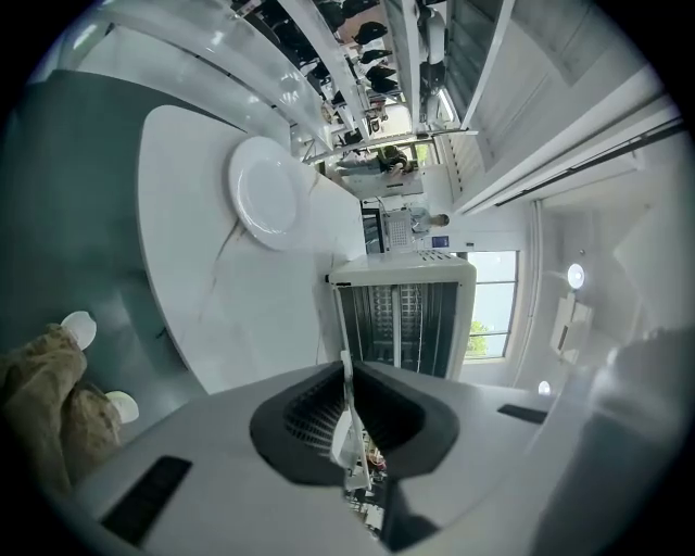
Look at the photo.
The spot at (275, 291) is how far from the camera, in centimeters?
approximately 19.5 cm
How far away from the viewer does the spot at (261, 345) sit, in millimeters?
approximately 167 mm
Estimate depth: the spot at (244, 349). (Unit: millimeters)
approximately 145 mm
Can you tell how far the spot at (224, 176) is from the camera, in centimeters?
approximately 12.1 cm
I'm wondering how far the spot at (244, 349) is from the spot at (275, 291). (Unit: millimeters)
approximately 77 mm
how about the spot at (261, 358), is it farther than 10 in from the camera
no
